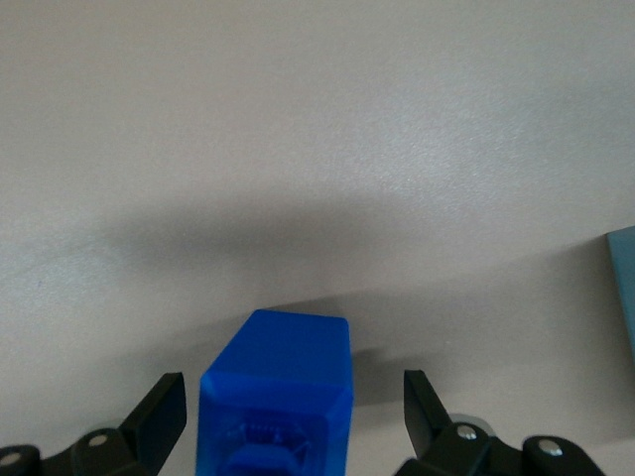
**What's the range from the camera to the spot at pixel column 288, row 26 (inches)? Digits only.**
6.6

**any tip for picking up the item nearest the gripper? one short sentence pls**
Center the open fingers around its straight sides before closing, so it doesn't get knocked or twisted.

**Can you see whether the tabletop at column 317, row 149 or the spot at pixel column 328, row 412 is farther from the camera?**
tabletop at column 317, row 149

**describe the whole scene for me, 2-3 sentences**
Two black gripper fingers come in from the bottom of the frame, with a bright blue, angular object between them. A teal object is partly visible at the right edge. The rest is a plain, pale grey-beige surface with soft shadows across it.

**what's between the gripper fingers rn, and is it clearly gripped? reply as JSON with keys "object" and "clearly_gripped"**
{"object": "blue block", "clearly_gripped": false}

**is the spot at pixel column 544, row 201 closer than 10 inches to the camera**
yes

